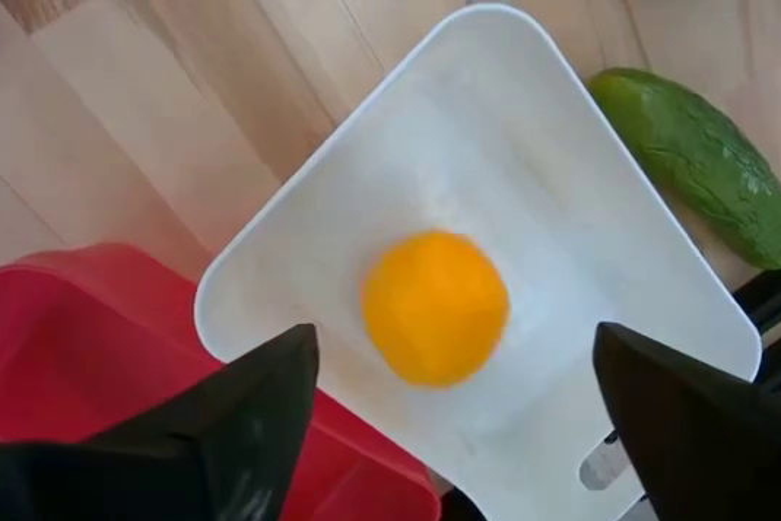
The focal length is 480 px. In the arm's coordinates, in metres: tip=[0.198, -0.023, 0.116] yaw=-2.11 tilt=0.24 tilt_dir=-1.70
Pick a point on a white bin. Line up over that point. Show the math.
White bin: pixel (476, 152)
Where the gripper would land: (379, 238)
Error right in the picture ≈ 0.047 m
Error up in the picture ≈ 0.040 m
Picture right, in the arm's axes = (cos(yaw), sin(yaw)) = (cos(-2.11), sin(-2.11)) = (-0.513, -0.858)
Picture up, in the arm's axes = (-sin(yaw), cos(yaw)) = (0.858, -0.513)
Move = error right × picture right + error up × picture up = 0.047 × (-0.513, -0.858) + 0.040 × (0.858, -0.513) = (0.010, -0.061) m
New position = tip + move = (0.198, -0.023) + (0.010, -0.061) = (0.208, -0.084) m
Length of the move = √(0.010² + (-0.061)²) = 0.062 m
Already lined up (within 0.02 m)? 0.062 ≥ 0.02, so no
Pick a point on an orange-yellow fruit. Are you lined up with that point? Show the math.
Orange-yellow fruit: pixel (434, 294)
Where the gripper would land: (379, 238)
Error right in the picture ≈ 0.019 m
Error up in the picture ≈ -0.018 m
Picture right, in the arm's axes = (cos(yaw), sin(yaw)) = (cos(-2.11), sin(-2.11)) = (-0.513, -0.858)
Picture up, in the arm's axes = (-sin(yaw), cos(yaw)) = (0.858, -0.513)
Move = error right × picture right + error up × picture up = 0.019 × (-0.513, -0.858) + (-0.018) × (0.858, -0.513) = (-0.025, -0.007) m
New position = tip + move = (0.198, -0.023) + (-0.025, -0.007) = (0.173, -0.030) m
Length of the move = √((-0.025)² + (-0.007)²) = 0.026 m
Lined up (within 0.02 m)? 0.026 ≥ 0.02, so no
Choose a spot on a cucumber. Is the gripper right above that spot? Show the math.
Cucumber: pixel (694, 152)
Where the gripper would land: (379, 238)
Error right in the picture ≈ 0.141 m
Error up in the picture ≈ 0.040 m
Picture right, in the arm's axes = (cos(yaw), sin(yaw)) = (cos(-2.11), sin(-2.11)) = (-0.513, -0.858)
Picture up, in the arm's axes = (-sin(yaw), cos(yaw)) = (0.858, -0.513)
Move = error right × picture right + error up × picture up = 0.141 × (-0.513, -0.858) + 0.040 × (0.858, -0.513) = (-0.038, -0.141) m
New position = tip + move = (0.198, -0.023) + (-0.038, -0.141) = (0.160, -0.164) m
Length of the move = √((-0.038)² + (-0.141)²) = 0.146 m
Lined up (within 0.02 m)? 0.146 ≥ 0.02, so no
